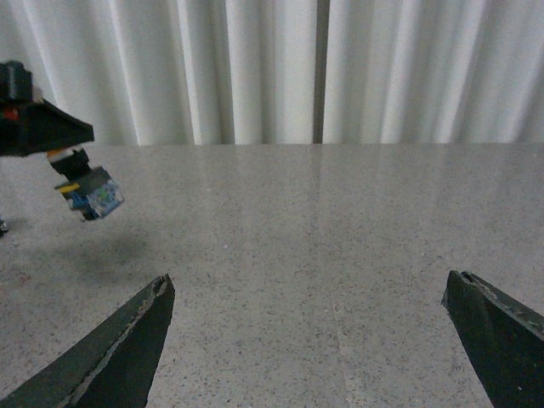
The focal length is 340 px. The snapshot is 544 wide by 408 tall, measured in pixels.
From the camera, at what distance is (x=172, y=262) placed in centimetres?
36.6

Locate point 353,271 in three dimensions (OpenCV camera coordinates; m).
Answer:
(0.084, 0.066, 0.352)

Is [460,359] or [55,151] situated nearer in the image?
[460,359]

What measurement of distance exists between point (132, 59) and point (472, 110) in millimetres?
677

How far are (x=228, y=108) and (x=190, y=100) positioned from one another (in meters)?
0.076

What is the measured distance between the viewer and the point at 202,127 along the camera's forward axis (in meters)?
0.693

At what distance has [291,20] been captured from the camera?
594 mm

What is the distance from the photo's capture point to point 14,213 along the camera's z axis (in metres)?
0.456

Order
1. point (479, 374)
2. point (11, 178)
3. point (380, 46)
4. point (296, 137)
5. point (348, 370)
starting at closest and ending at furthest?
point (479, 374) → point (348, 370) → point (11, 178) → point (380, 46) → point (296, 137)

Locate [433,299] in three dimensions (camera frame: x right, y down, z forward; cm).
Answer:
(15.1, 8.6, 31.5)

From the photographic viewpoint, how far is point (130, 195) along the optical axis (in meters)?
0.502

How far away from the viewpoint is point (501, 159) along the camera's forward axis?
0.614 m

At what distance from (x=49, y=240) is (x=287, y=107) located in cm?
47.1

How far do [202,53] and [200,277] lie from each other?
462 millimetres

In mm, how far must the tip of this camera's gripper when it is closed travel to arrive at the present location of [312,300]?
227

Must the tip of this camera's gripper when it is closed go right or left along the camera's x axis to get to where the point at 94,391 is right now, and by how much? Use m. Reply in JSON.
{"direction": "left", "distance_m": 0.041}

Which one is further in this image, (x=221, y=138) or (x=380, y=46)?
(x=221, y=138)

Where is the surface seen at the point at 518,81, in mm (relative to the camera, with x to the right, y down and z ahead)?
(469, -242, 640)

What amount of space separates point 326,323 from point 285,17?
0.532 metres

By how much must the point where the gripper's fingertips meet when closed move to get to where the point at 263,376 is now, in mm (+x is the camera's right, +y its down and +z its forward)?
(-15, 103, 149)

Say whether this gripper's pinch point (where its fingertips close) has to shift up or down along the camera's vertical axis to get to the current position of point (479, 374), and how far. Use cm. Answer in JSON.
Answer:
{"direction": "down", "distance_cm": 2.1}

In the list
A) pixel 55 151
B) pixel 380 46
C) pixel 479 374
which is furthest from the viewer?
pixel 380 46

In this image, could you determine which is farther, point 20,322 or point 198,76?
point 198,76

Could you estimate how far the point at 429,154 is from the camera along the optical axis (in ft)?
2.091

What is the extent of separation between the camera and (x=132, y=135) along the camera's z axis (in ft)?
2.395

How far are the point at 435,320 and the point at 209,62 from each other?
577 millimetres

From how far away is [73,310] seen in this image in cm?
30.7
